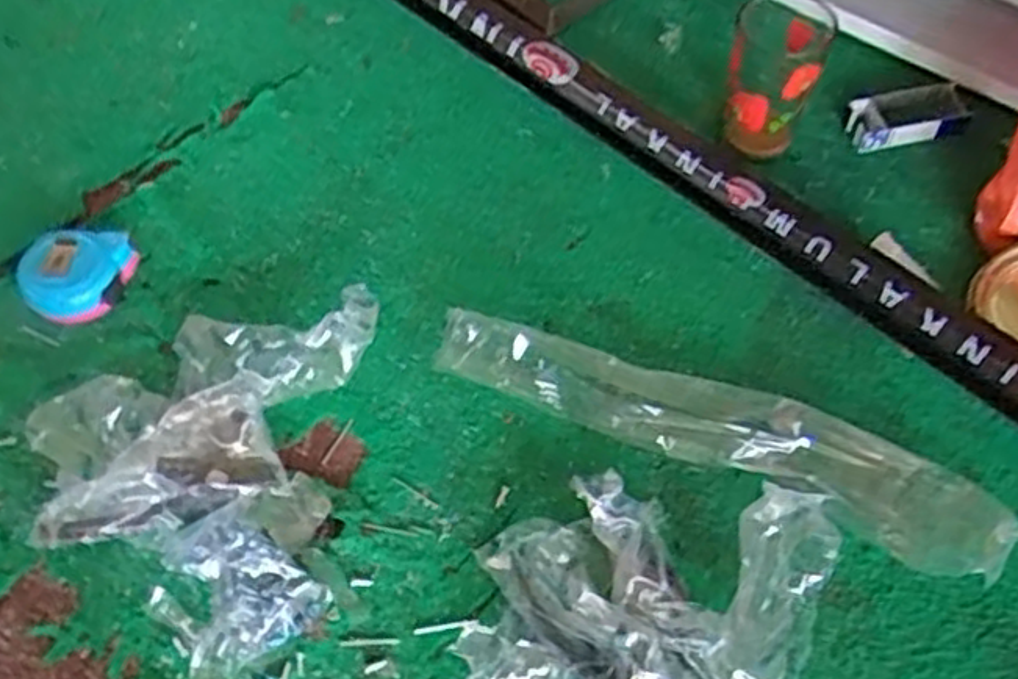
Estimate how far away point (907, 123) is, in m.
0.700
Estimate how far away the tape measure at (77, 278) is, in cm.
65.8
